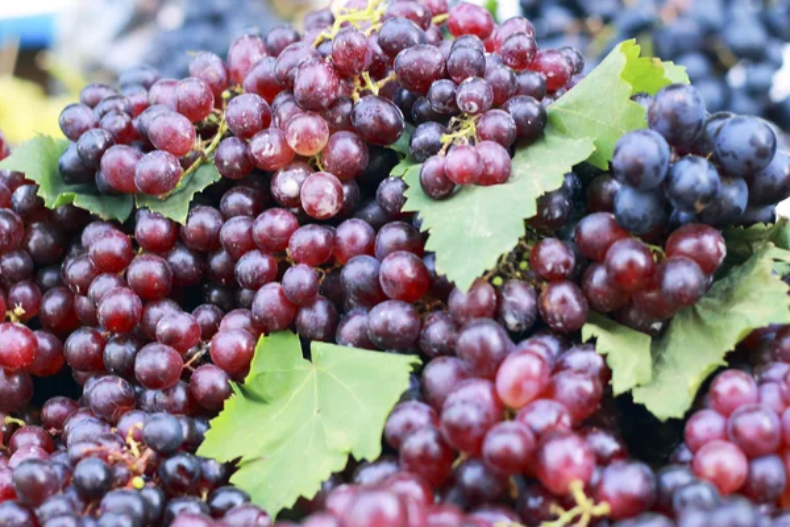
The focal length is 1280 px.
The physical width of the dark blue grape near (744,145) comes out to 0.02 m.
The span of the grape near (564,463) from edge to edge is 0.02 m.
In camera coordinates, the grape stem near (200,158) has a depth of 0.55 m.
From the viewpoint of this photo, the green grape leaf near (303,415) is 0.49 m away.
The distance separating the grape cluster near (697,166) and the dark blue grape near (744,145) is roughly 0.02 m.
